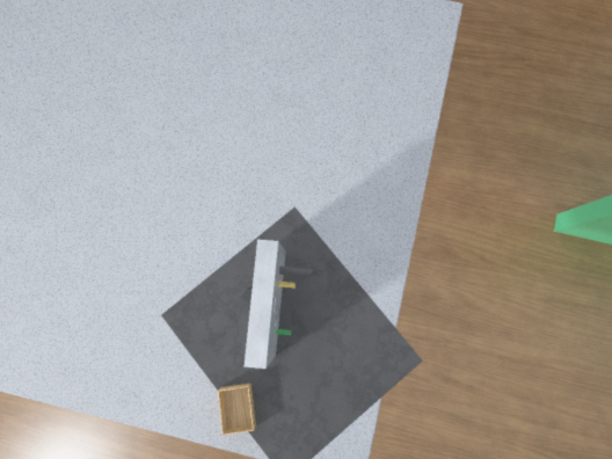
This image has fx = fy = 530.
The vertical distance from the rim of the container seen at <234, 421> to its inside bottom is 3.3 centimetres.
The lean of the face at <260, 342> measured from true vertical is 90 degrees.
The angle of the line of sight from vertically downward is 7 degrees.
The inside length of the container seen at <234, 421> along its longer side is 7.5 centimetres.
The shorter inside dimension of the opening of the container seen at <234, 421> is 5.4 centimetres.
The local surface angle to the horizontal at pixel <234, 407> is 0 degrees.
